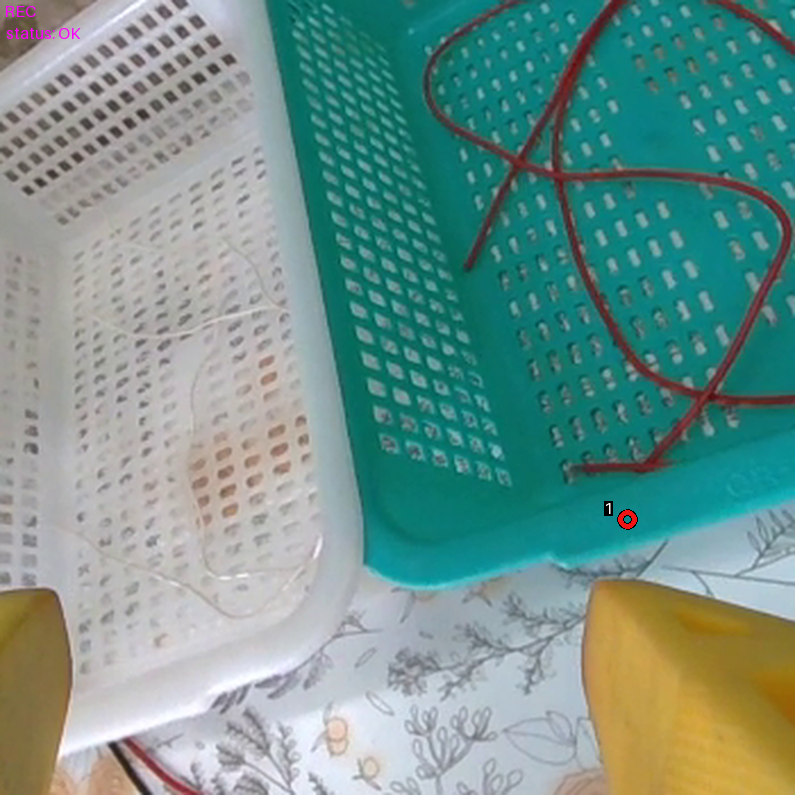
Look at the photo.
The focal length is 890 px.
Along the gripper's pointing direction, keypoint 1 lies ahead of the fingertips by 11.0 cm.
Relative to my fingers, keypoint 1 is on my right.
